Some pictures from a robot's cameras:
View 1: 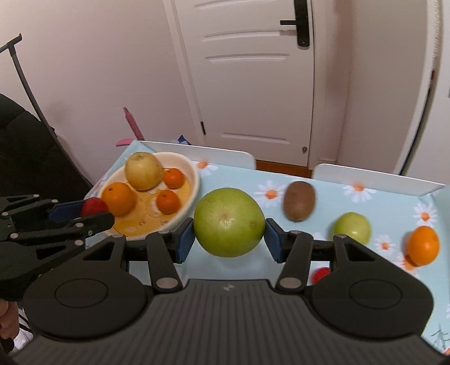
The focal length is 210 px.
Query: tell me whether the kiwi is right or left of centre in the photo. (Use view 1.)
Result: Right.
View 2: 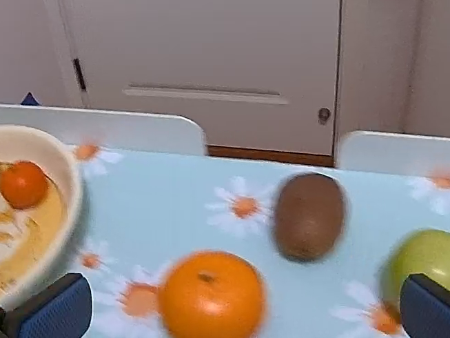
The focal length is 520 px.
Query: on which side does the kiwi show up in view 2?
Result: Right.
